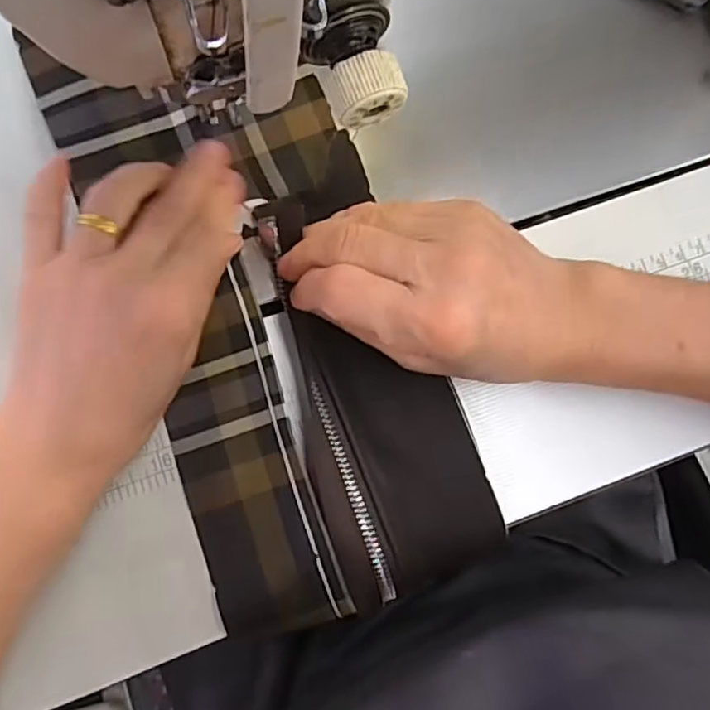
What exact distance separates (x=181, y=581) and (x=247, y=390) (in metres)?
0.082

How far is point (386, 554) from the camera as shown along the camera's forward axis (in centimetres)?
27.1

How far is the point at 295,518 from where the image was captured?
0.265 meters

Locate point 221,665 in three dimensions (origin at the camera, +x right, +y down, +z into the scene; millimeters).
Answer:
(-87, 201, 423)

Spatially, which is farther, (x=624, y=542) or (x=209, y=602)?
(x=624, y=542)

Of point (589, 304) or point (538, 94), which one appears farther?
point (538, 94)

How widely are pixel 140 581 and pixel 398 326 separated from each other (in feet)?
0.502

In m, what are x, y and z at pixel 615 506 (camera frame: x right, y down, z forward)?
(0.176, 0.102, 0.447)

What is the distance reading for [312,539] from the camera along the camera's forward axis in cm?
26.4

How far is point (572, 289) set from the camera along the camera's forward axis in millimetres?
251

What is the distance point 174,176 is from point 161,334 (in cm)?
7.6

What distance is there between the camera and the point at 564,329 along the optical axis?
9.70 inches

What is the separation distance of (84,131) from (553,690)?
0.273m

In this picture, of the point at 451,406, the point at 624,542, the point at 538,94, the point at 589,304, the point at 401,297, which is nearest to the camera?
the point at 401,297

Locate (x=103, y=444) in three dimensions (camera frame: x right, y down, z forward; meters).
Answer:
(-0.090, 0.032, 0.225)

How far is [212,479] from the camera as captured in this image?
10.56 inches

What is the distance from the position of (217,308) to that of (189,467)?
6.8cm

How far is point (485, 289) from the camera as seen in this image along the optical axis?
0.721 feet

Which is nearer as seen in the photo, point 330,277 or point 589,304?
point 330,277

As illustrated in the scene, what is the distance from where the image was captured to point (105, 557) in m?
0.264

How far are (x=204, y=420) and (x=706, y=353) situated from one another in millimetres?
201

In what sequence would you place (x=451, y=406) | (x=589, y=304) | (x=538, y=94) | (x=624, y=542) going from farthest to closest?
(x=538, y=94)
(x=624, y=542)
(x=451, y=406)
(x=589, y=304)

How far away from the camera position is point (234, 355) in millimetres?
272
